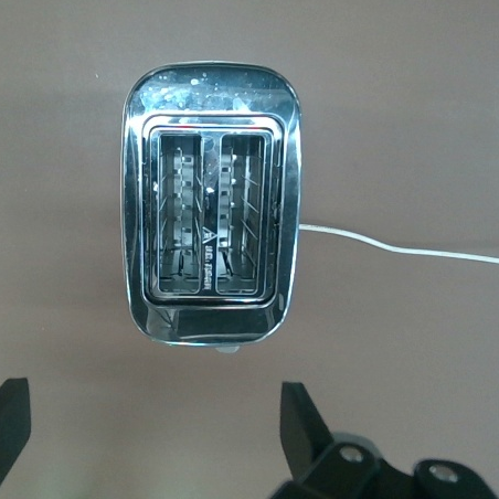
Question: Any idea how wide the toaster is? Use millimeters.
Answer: approx. 153 millimeters

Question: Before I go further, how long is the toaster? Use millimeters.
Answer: approx. 246 millimeters

